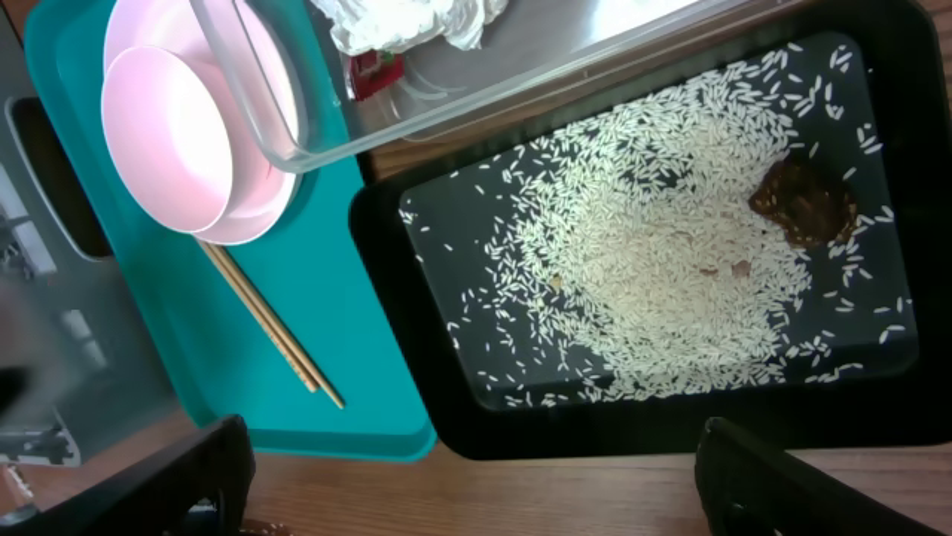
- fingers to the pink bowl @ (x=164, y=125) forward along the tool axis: 0.304 m
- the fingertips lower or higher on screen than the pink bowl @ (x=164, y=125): Lower
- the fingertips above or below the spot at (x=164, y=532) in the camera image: Above
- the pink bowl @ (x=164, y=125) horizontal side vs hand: Left
